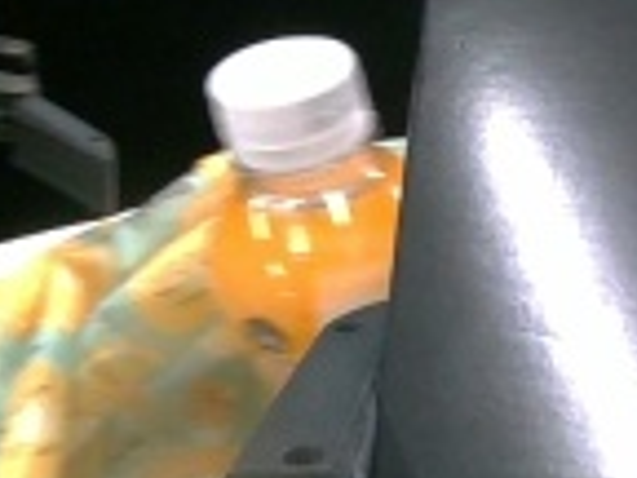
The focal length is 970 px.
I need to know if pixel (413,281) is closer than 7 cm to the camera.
no
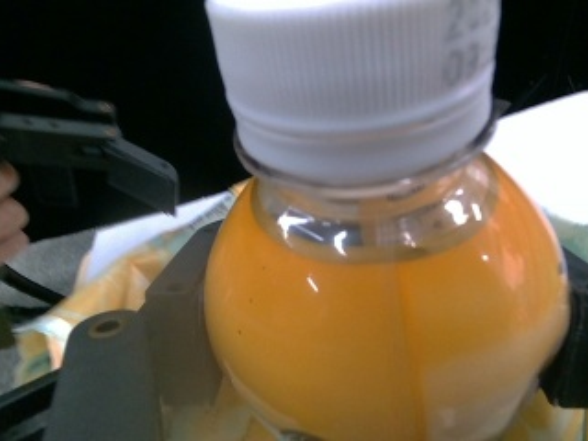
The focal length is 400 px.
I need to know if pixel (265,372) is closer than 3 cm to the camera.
no
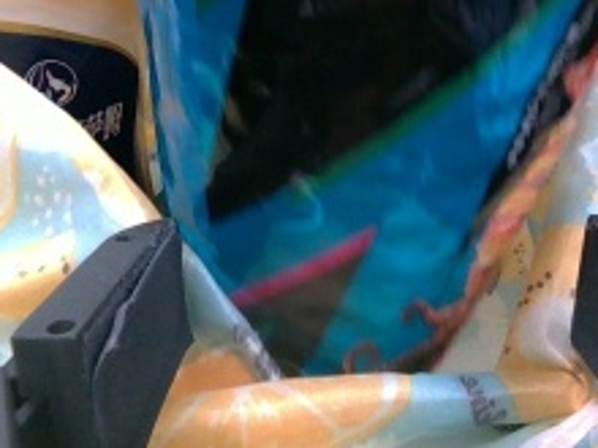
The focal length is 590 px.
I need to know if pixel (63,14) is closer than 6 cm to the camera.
no
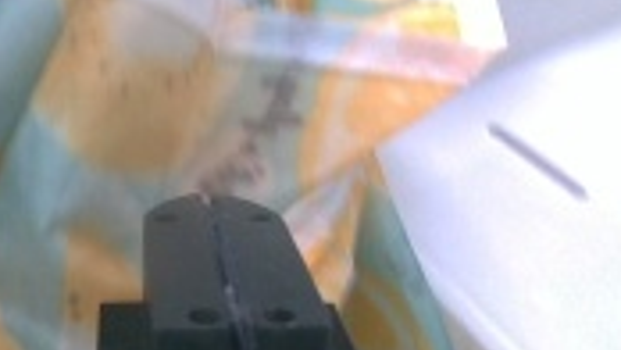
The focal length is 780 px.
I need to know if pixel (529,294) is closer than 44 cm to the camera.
yes
